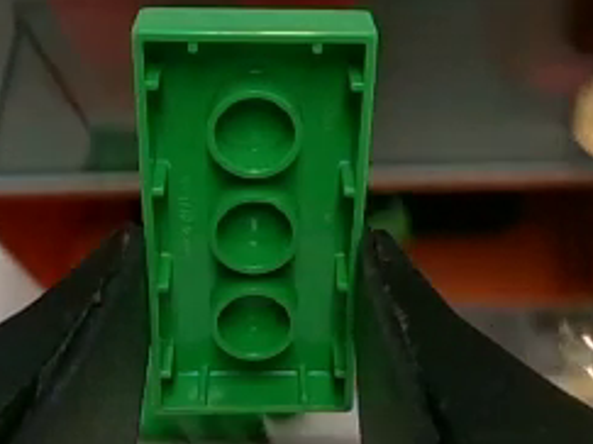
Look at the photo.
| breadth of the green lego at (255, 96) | 0.030 meters |
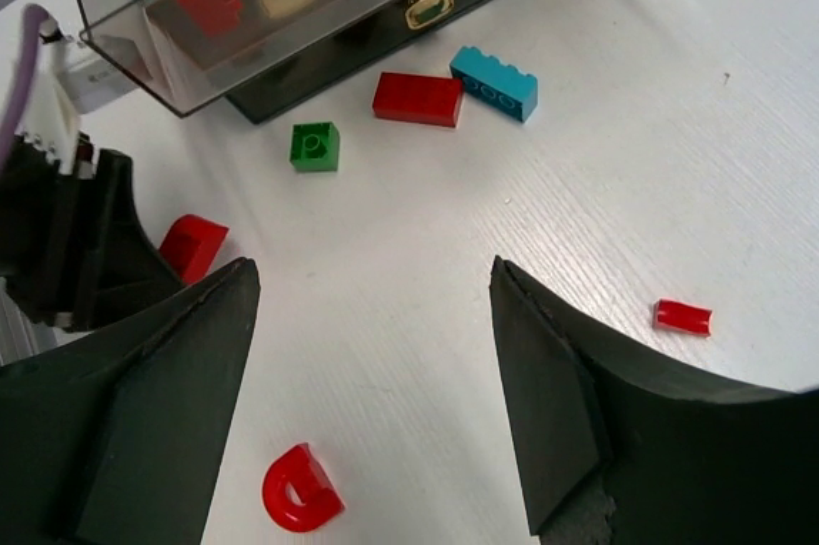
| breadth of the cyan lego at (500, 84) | 0.029 meters |
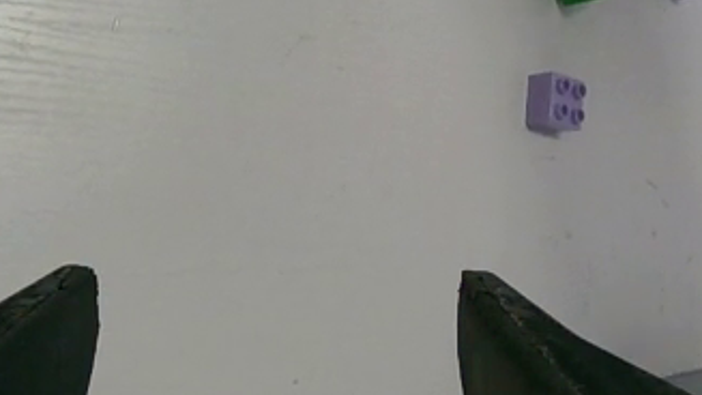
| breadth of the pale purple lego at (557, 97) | 0.036 meters |
